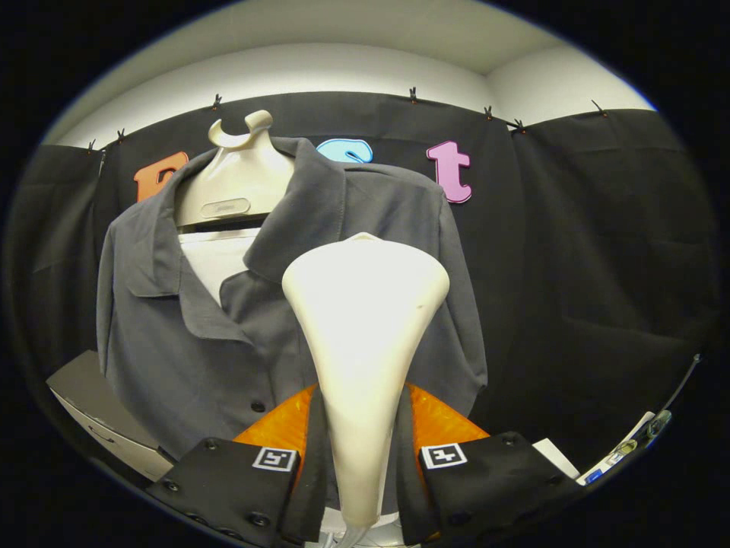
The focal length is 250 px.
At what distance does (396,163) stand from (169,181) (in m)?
0.811

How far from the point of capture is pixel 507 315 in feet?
3.367

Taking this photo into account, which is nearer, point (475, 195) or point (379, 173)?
point (379, 173)

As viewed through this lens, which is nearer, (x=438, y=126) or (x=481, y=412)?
(x=438, y=126)

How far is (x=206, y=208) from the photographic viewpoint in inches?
7.84

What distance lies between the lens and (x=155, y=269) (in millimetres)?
178

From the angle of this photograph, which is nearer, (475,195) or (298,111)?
(298,111)

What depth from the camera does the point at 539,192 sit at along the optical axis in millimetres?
886

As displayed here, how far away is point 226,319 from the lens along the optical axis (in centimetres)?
18.9

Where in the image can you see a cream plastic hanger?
[237, 183]

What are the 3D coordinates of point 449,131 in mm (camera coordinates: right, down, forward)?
(359, -702, 854)

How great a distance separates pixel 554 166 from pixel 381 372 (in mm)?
1238

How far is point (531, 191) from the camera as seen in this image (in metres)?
0.930

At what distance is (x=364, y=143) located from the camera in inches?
31.13

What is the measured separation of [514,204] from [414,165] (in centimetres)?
53.2

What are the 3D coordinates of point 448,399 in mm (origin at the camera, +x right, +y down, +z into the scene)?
(85, 144, 211)

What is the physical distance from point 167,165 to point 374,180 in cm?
99.9

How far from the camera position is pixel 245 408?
203 mm
